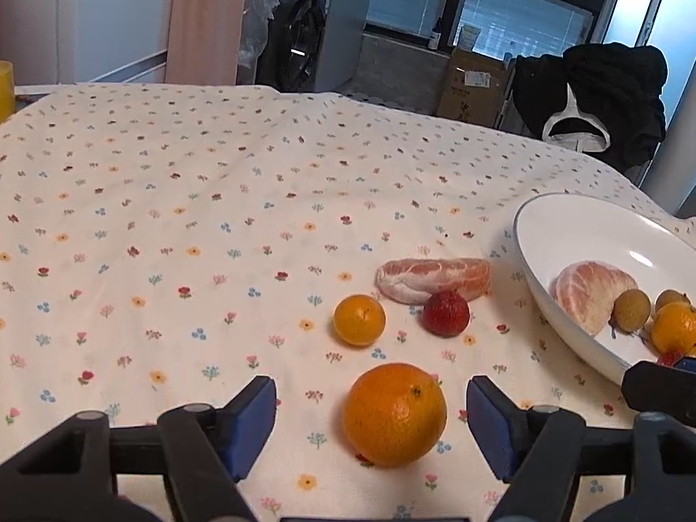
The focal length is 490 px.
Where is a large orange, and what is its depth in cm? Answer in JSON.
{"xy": [394, 413], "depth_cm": 17.6}
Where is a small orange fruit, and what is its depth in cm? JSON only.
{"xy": [358, 319], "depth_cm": 23.3}
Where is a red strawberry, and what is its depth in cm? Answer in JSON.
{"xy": [445, 314], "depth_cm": 25.5}
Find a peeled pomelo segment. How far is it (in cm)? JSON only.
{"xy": [433, 279], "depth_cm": 26.8}
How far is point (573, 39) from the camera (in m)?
2.391
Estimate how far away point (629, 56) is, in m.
1.111
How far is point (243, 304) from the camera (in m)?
0.248
